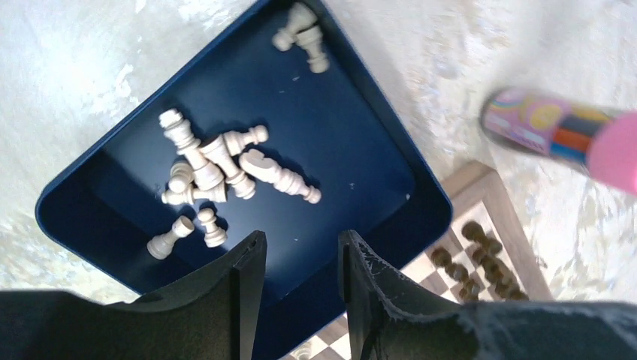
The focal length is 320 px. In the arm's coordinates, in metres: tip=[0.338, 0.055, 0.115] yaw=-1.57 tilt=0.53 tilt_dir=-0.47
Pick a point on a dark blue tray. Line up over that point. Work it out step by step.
Dark blue tray: pixel (339, 135)
Spot straight below the gripper: (280, 176)
Gap right in the image ≈ 0.045 m
Gap up in the image ≈ 0.024 m
Image right, in the arm's axes = (cos(yaw), sin(yaw)) = (cos(-1.57), sin(-1.57)) = (0.001, -1.000)
Image up, in the arm's axes = (-sin(yaw), cos(yaw)) = (1.000, 0.001)
Move = gap right × image right + gap up × image up = 0.045 × (0.001, -1.000) + 0.024 × (1.000, 0.001) = (0.024, -0.045) m
Target = tip + move = (0.338, 0.055) + (0.024, -0.045) = (0.362, 0.010) m
Distance to move = √(0.024² + (-0.045)²) = 0.051 m
Already lined up (within 0.02 m)? 0.051 ≥ 0.02, so no
